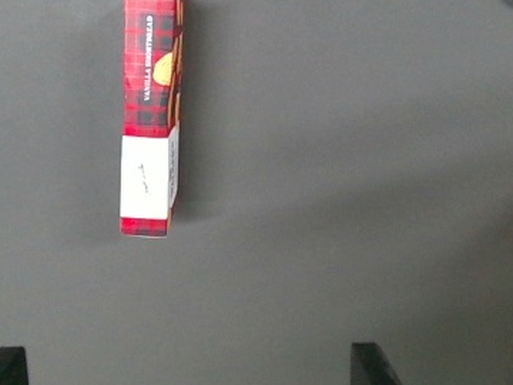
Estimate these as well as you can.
1. Fingertips: closer than 65 cm to the red cookie box located at (151, 113)?
Yes
